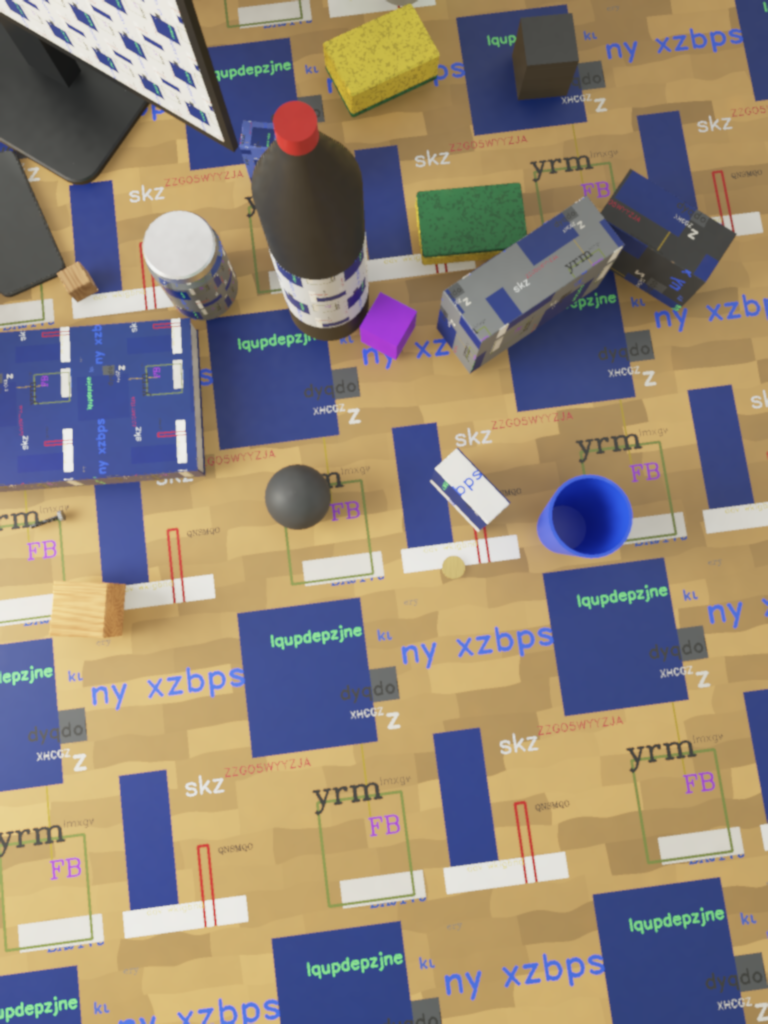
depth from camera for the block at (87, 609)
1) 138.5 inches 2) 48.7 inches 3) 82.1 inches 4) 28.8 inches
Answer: 4
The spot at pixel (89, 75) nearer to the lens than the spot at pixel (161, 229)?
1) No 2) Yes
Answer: 1
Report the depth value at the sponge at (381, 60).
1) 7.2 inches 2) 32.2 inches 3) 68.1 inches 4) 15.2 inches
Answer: 2
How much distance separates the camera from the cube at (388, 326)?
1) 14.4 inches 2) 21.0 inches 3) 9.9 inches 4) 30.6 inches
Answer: 4
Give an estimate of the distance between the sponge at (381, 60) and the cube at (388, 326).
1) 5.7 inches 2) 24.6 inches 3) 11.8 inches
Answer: 3
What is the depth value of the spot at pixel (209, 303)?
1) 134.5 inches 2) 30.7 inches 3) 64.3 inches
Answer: 2
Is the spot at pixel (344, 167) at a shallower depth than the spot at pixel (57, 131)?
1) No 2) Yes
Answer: 2
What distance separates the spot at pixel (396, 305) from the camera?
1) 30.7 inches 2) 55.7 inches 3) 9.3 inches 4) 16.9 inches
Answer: 1
